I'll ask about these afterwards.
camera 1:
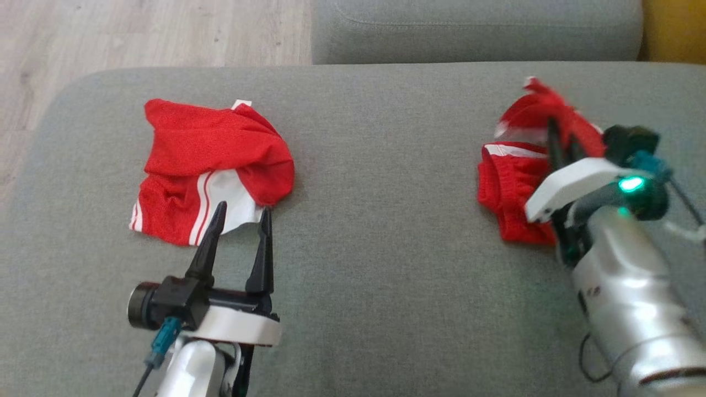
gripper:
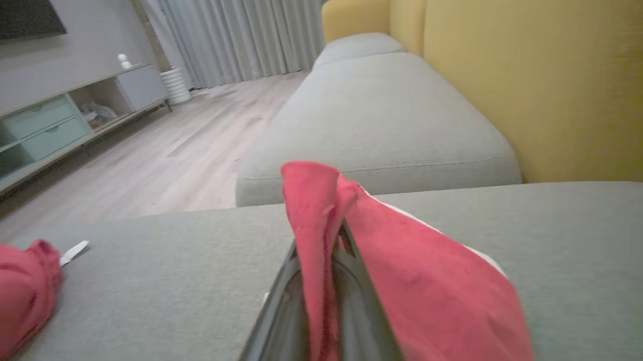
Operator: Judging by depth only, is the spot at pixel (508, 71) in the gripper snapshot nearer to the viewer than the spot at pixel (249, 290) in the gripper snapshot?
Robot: nope
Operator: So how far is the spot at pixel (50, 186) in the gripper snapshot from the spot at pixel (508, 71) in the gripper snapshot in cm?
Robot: 252
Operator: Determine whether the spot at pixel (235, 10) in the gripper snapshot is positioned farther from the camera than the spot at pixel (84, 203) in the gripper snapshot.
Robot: yep
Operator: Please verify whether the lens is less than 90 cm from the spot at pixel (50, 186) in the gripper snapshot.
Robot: nope
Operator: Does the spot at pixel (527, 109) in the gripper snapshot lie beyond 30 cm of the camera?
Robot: yep
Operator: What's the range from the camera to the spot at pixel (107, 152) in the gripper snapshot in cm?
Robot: 200
